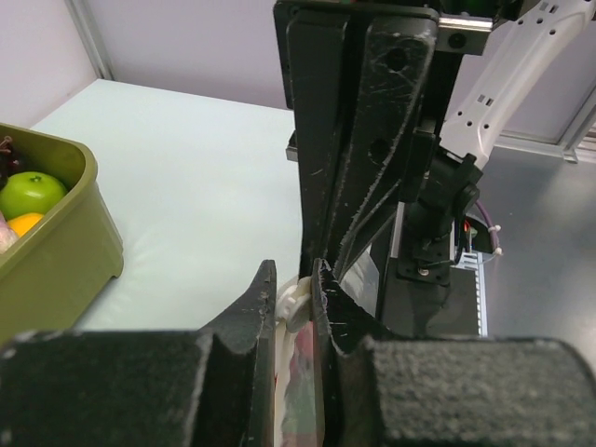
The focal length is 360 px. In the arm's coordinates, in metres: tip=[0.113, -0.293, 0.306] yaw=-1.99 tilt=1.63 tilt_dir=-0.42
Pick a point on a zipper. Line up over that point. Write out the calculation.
Zipper: pixel (292, 304)
Where the gripper would land: (296, 276)
Gap right in the picture ≈ -0.002 m
Gap up in the picture ≈ -0.014 m
Picture right, in the arm's axes = (cos(yaw), sin(yaw)) = (cos(-1.99), sin(-1.99)) = (-0.407, -0.913)
Picture up, in the arm's axes = (-sin(yaw), cos(yaw)) = (0.913, -0.407)
Move = gap right × picture right + gap up × picture up = -0.002 × (-0.407, -0.913) + (-0.014) × (0.913, -0.407) = (-0.012, 0.008) m
Goal = tip + move = (0.113, -0.293) + (-0.012, 0.008) = (0.101, -0.285) m
Distance to move = √((-0.012)² + 0.008²) = 0.014 m
Already lined up (within 0.02 m)? 0.014 < 0.02, so yes
